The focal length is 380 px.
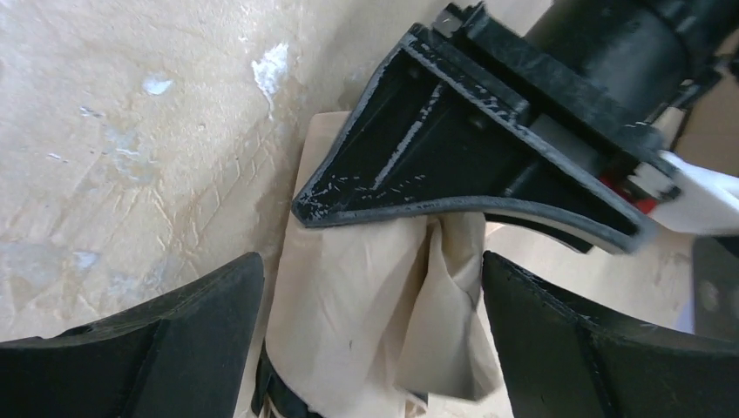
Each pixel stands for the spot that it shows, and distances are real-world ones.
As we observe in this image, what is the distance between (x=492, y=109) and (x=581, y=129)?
0.093ft

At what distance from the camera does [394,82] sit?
0.486ft

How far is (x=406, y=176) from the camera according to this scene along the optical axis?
0.143m

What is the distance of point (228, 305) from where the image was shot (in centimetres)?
10.1

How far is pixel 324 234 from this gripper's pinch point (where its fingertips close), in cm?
2.7

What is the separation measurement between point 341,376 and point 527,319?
0.094 m

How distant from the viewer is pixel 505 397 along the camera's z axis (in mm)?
105

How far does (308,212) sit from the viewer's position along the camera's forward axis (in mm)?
156

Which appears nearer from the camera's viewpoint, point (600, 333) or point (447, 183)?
point (600, 333)

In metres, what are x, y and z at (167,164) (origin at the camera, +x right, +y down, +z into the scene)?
(-0.089, -0.021, 0.160)

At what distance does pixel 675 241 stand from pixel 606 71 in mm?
407

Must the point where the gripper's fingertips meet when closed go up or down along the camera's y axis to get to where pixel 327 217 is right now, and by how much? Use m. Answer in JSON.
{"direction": "up", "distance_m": 0.025}

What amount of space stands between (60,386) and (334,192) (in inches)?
4.38

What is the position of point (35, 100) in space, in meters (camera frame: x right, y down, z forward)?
(-0.122, -0.041, 0.134)

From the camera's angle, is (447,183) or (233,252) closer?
(447,183)

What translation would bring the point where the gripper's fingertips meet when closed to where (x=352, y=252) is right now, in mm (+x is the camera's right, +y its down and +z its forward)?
(-8, -11, 5)

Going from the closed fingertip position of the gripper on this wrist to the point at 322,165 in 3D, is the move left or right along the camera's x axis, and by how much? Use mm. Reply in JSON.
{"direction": "left", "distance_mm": 20}

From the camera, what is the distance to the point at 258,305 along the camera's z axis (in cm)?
12.1

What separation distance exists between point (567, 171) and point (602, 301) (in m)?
0.323

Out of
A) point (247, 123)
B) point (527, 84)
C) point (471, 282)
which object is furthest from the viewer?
point (247, 123)

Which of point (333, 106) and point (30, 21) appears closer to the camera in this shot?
point (30, 21)

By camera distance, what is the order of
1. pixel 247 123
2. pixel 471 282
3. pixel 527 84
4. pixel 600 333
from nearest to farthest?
pixel 600 333
pixel 527 84
pixel 471 282
pixel 247 123

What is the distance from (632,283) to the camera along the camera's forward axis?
15.71 inches

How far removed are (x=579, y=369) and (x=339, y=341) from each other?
106mm

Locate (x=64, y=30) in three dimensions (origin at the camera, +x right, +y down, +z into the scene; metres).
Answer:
(-0.112, -0.066, 0.134)

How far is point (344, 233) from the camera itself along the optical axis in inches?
6.04

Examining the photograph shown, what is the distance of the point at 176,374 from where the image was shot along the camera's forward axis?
0.073m
